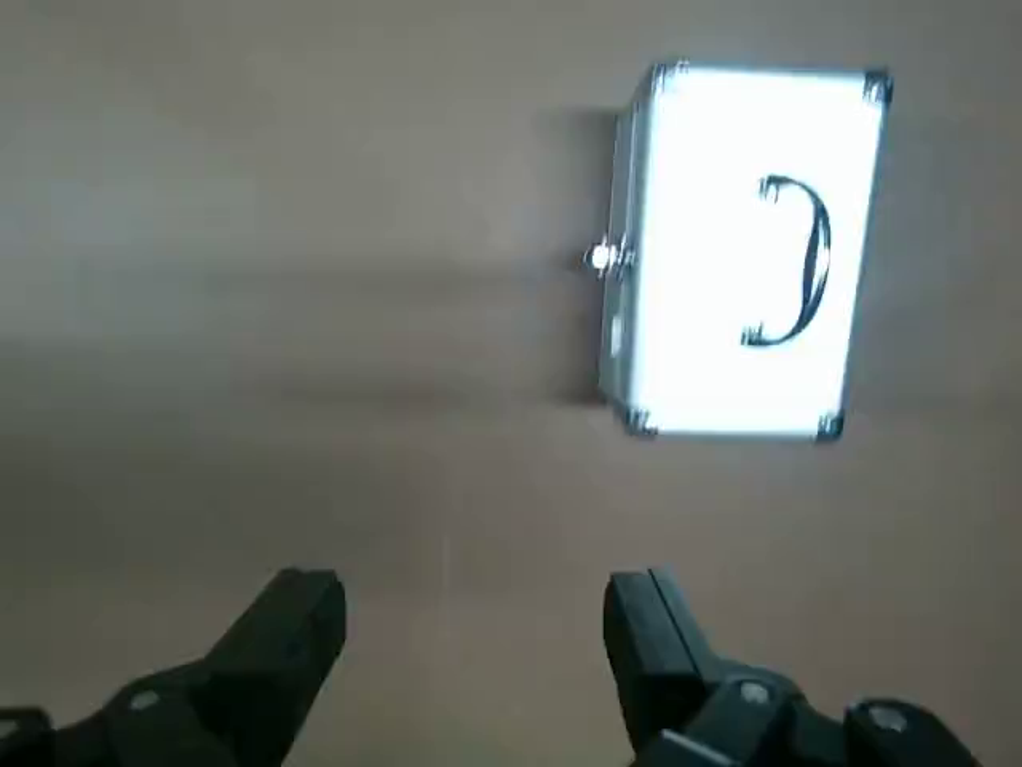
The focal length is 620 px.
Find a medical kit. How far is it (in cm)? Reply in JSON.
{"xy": [752, 258], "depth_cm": 44.1}
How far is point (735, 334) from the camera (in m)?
0.455
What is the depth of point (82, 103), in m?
0.542
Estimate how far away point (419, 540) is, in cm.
62.6
